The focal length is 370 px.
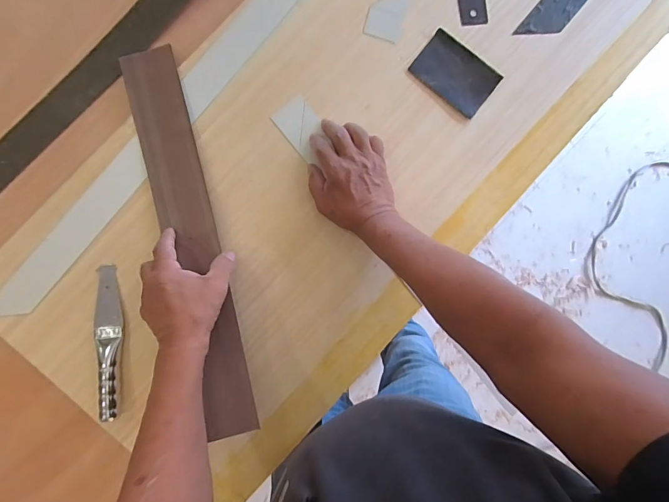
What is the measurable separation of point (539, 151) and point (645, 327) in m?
1.33

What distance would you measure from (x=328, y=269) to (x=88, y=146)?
15.05 inches

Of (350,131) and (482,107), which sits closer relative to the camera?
(350,131)

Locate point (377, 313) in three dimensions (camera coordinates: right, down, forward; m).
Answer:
(0.059, 0.087, 0.513)

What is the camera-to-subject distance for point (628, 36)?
55.9 cm

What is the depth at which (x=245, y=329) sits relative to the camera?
0.51 metres

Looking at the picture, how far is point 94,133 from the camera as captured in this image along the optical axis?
0.52 meters

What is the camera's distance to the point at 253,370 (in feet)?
1.64

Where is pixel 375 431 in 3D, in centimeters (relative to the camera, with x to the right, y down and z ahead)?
(3.8, 16.7, 33.9)

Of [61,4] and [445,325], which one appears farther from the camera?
[61,4]

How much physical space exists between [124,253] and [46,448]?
294 millimetres

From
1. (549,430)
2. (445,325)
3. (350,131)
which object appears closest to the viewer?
(549,430)

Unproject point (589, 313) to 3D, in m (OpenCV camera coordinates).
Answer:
(0.977, 0.242, 1.411)

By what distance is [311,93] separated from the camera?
519mm

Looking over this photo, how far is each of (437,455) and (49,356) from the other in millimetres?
498

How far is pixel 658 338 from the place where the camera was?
141.3cm

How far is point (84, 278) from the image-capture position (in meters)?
0.49

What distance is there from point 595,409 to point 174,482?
348 mm

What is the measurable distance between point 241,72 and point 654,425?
21.76 inches

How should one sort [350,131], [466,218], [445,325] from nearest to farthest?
[445,325], [350,131], [466,218]

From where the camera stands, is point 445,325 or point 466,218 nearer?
point 445,325

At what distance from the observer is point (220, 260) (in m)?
0.46

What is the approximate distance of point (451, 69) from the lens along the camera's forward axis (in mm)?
526
